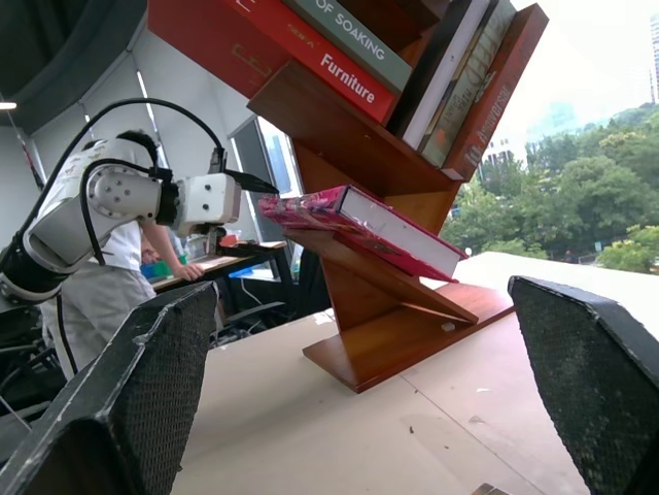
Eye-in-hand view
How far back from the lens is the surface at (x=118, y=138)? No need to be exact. Its depth is about 42 centimeters.
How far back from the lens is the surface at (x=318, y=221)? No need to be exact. Its depth is about 40 centimeters.
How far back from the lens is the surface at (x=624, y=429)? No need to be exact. Its depth is about 6 centimeters.
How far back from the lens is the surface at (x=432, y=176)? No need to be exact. Its depth is about 47 centimeters.
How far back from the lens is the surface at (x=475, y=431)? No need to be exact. Its depth is about 33 centimeters.
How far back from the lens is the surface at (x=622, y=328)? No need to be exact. Its depth is about 7 centimeters.
